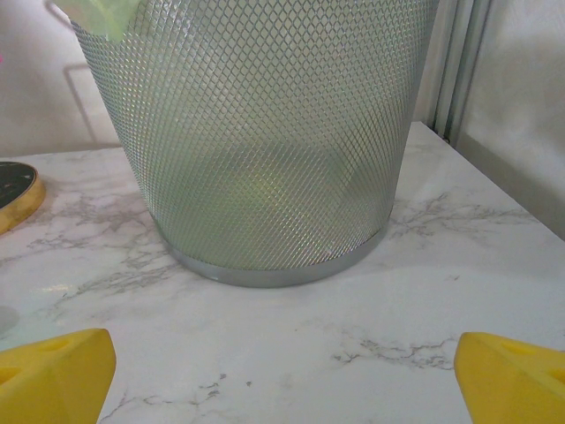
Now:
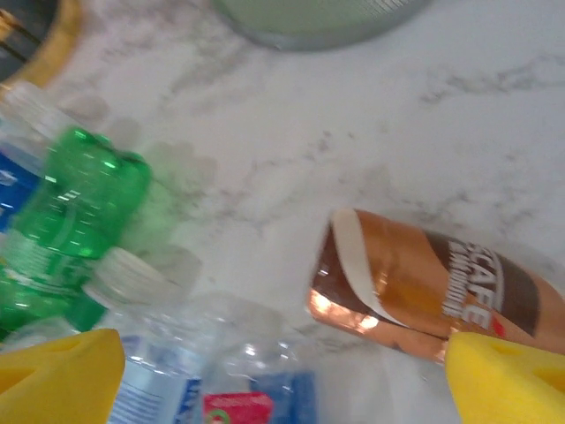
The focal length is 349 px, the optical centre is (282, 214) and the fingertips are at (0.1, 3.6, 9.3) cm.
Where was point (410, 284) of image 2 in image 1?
out of view
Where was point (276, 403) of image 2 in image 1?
out of view
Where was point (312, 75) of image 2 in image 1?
[228, 308]
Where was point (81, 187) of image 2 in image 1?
out of view
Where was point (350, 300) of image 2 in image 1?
out of view
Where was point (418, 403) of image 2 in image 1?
out of view
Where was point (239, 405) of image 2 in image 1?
out of view
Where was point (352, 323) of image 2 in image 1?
out of view
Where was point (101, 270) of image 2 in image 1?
out of view
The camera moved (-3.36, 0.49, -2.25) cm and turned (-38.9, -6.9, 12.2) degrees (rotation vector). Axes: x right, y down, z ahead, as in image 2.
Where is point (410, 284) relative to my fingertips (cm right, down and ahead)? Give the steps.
In image 1: out of view, so can't triangulate
Estimated depth ≈ 14.1 cm
Right of the camera = (x - centre x) · depth / focal length = (410 - 282) · 14.1 / 349 = 5.2 cm
Down from the camera = (y - centre y) · depth / focal length = (284 - 214) · 14.1 / 349 = 2.8 cm
From the fingertips = (right, down, depth) - fingertips = (5.2, 2.8, 14.1) - (0.1, 3.6, 9.3) = (5.1, -0.8, 4.8) cm
Would closing now pinch that exact spot? no
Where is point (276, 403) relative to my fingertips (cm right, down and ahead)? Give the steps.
In image 1: out of view, so can't triangulate
Estimated depth ≈ 15.4 cm
Right of the camera = (x - centre x) · depth / focal length = (276 - 282) · 15.4 / 349 = -0.3 cm
Down from the camera = (y - centre y) · depth / focal length = (403 - 214) · 15.4 / 349 = 8.3 cm
From the fingertips = (right, down, depth) - fingertips = (-0.3, 8.3, 15.4) - (0.1, 3.6, 9.3) = (-0.4, 4.7, 6.1) cm
Would closing now pinch that exact spot? no
